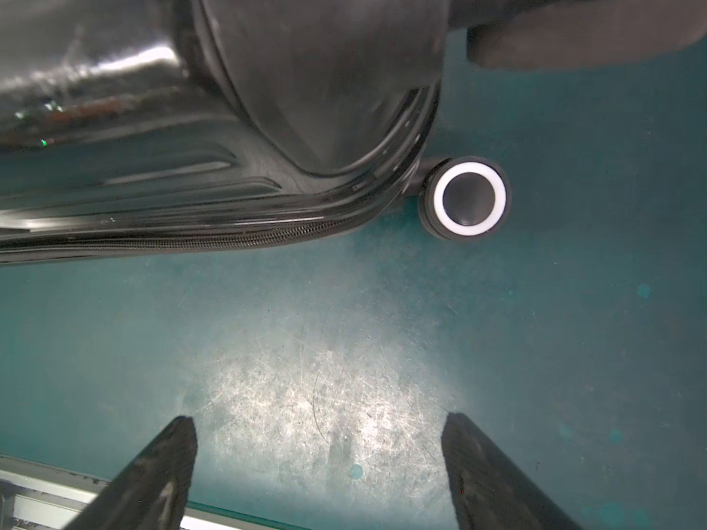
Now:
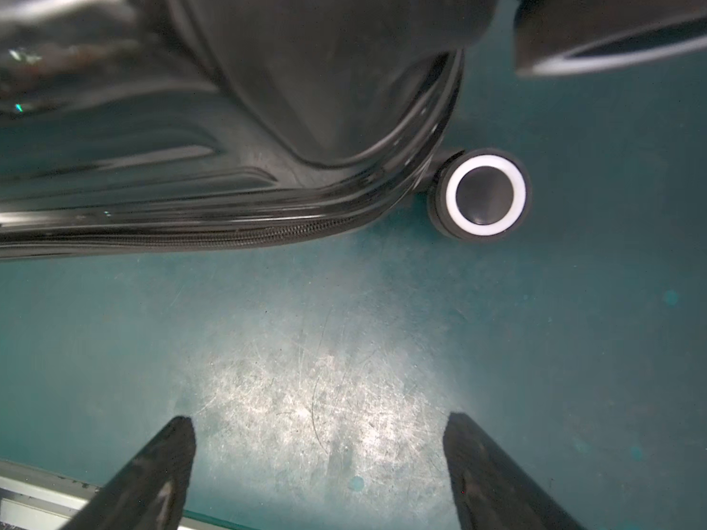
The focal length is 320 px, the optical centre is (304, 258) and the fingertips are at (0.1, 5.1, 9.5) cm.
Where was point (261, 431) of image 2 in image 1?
[265, 424]
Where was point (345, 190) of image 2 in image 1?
[340, 194]
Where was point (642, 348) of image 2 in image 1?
[619, 338]
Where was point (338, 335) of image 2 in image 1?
[336, 331]
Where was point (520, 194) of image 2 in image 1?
[501, 197]
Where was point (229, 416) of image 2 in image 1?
[235, 410]
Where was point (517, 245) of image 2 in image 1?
[502, 244]
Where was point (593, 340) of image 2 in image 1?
[573, 332]
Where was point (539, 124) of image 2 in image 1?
[519, 132]
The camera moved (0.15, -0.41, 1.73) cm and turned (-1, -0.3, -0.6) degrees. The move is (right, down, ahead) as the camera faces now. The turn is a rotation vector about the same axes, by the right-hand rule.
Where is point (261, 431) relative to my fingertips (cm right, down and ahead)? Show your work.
In image 1: (265, 424)
Lens distortion: small
Without the rotation = (265, 424) rotated by (1, 0.3, 0.6) degrees = (265, 416)
Shift in y = 416 - 431 = -15 px
Pixels from centre = 416 - 258 = 158 px
Depth = (focal length · move down - pixels from centre · move ahead) / shift = (320 · (-0.41) - 158 · 1.73) / (-15) = (-131.2 - 273.34) / (-15) = -404.54 / (-15) = 27.0 cm
Right of the camera ≈ -3.6 cm
Down from the camera ≈ 13.7 cm
Offset = (right, down, depth) - fingertips = (-3.6, 13.7, 27.0) - (0.1, 5.1, 9.5) = (-3.7, 8.6, 17.5) cm
Would the fingertips close on that exact spot? no
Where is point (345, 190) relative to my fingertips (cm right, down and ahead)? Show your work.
In image 1: (340, 194)
Lens distortion: small
Without the rotation = (340, 194) rotated by (1, 0.3, 0.6) degrees = (343, 189)
Shift in x = 343 - 345 = -2 px, too small to triangulate
Depth by eye ≈ 14.2 cm
Right of the camera ≈ 1.8 cm
Down from the camera ≈ -2.8 cm
Offset = (right, down, depth) - fingertips = (1.8, -2.8, 14.2) - (0.1, 5.1, 9.5) = (1.7, -7.9, 4.7) cm
Would the fingertips close on that exact spot? no
